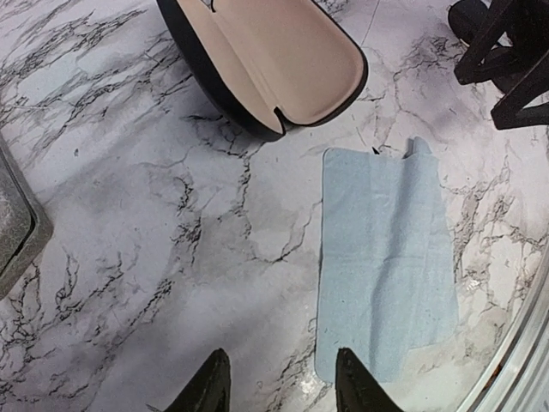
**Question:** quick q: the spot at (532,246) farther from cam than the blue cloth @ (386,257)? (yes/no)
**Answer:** yes

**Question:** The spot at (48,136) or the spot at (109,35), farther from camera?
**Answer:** spot at (109,35)

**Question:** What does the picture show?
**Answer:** A marble-patterned surface holds an open glasses case and a light blue cloth, with a grey object at the left edge and dark gripper fingers at the bottom.

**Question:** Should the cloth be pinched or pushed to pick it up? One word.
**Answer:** Pinched

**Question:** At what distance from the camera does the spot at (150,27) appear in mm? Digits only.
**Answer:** 184

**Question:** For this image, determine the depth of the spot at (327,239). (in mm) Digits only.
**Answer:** 153

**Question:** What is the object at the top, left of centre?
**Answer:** An open glasses case

